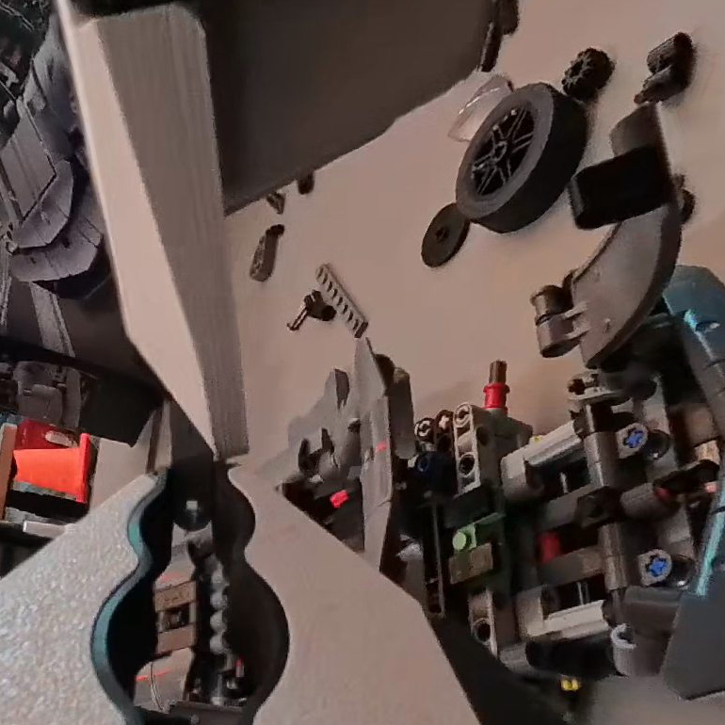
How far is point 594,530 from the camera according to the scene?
0.633 ft

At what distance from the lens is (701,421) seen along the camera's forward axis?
0.20 m

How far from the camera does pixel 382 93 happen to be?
0.12m

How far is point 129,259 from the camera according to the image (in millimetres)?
114

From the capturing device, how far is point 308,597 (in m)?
0.10

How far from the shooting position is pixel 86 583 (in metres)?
0.09

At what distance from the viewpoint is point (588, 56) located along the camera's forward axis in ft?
0.91

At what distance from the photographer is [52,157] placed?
58.4cm

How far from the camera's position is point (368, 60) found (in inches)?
4.80
